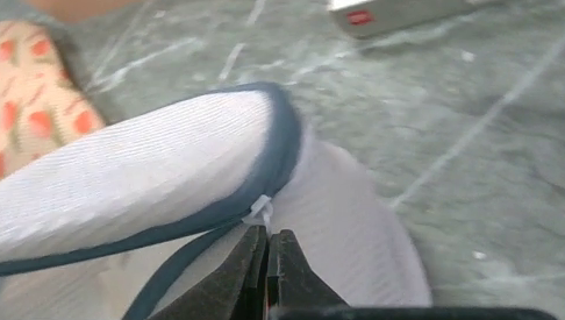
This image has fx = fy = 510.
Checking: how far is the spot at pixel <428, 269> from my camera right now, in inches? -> Close to 10 inches.
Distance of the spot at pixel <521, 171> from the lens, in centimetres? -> Depth: 24 centimetres.
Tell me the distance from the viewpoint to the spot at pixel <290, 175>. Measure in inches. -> It's 6 inches away.
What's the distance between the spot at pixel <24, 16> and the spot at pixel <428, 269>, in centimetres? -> Somewhere around 51 centimetres.
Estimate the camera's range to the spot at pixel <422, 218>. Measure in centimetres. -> Estimated at 26 centimetres.
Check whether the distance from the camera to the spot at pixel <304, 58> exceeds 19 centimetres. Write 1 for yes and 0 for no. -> 1
